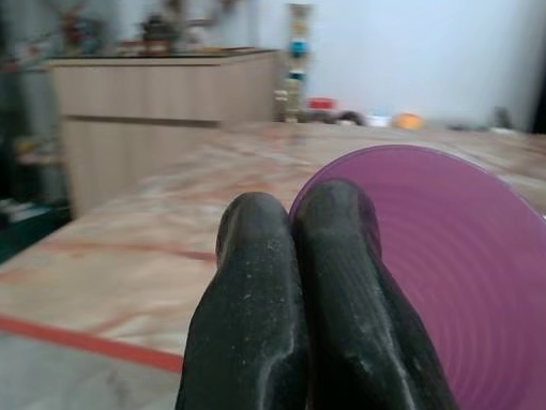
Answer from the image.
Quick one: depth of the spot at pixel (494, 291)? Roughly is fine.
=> 5 in.
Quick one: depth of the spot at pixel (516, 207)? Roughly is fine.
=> 5 in.
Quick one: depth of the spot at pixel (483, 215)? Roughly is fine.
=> 5 in.
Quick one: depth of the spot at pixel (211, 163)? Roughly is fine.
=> 31 in.
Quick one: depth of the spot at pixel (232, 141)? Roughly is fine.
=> 36 in.
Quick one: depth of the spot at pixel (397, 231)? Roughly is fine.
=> 5 in.
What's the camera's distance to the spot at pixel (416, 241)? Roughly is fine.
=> 5 in.
